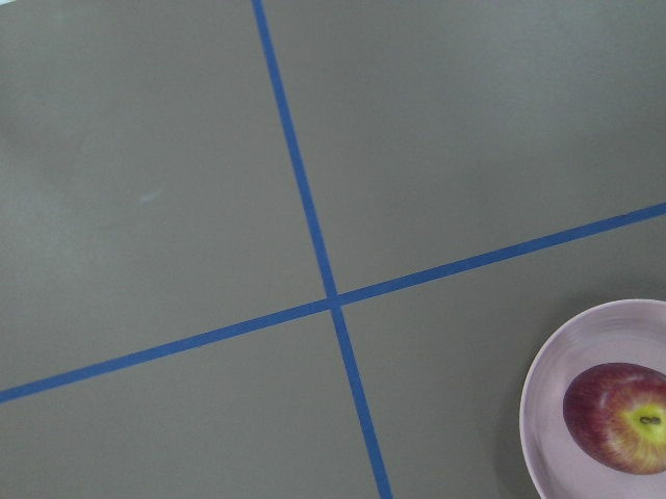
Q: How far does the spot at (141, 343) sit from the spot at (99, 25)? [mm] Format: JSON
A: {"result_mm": 325}
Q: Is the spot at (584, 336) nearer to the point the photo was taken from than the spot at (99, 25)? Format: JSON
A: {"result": true}
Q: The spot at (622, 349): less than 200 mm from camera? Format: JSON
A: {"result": false}
